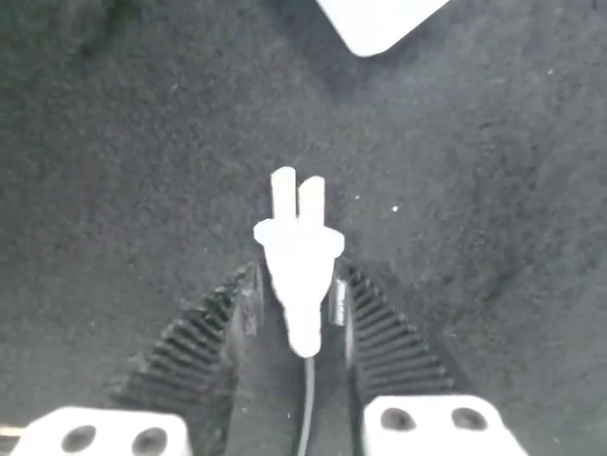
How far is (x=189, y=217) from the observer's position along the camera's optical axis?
120mm

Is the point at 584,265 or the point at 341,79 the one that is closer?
the point at 341,79

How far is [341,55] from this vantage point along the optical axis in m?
0.109

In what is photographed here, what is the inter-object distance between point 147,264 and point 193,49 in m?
0.060

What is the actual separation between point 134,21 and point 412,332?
98 mm

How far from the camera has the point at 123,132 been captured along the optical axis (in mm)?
112

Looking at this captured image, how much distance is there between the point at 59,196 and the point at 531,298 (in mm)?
143

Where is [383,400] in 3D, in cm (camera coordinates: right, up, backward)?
(1.5, -3.2, -7.8)

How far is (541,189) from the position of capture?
124mm

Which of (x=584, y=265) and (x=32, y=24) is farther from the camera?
(x=584, y=265)

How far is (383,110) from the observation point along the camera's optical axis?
11.4 cm

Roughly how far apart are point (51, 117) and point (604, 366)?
188 millimetres

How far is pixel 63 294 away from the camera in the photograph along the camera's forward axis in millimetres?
126

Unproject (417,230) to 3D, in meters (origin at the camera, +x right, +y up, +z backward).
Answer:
(0.035, -0.003, -0.126)

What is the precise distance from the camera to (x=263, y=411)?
5.71 inches

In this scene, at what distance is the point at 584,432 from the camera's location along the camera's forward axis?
0.158m

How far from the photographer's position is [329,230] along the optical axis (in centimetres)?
11.7

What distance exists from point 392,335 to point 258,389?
0.064 m

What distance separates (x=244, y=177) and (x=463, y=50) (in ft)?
0.214

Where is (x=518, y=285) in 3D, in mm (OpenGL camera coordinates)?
(68, -20, -135)
